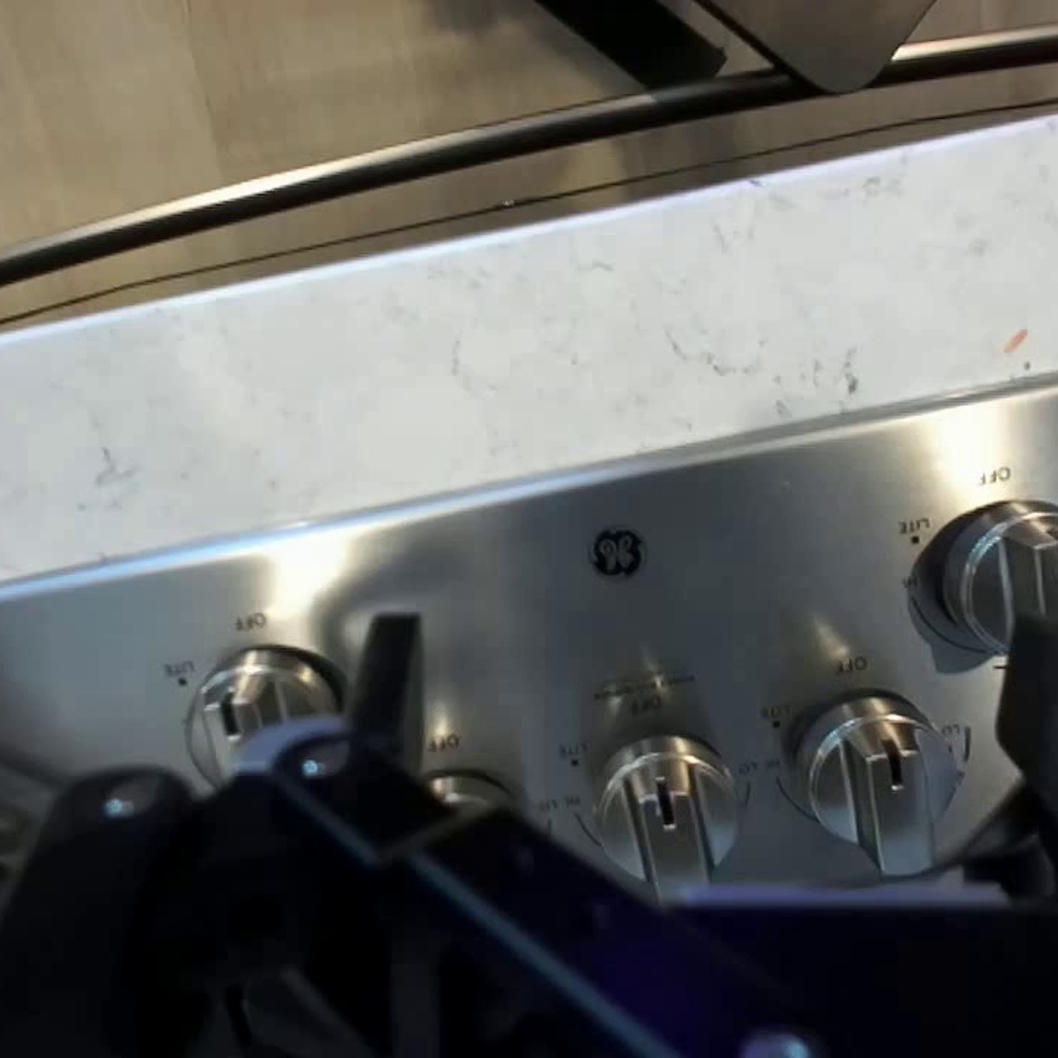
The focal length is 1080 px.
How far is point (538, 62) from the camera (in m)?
1.097
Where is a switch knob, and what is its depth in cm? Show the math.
Pixel: (670, 798)
Opposite edges: (607, 762), (726, 854)
Size in pixels = √((726 − 607)² + (854 − 762)²) = 150 px
Physical size ≈ 4.2 cm
Distance = focal length × physical size ÷ size in pixels = 1080 × 4.2 ÷ 150 = 30.2 cm
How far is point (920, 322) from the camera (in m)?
0.303
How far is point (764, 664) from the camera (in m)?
0.319
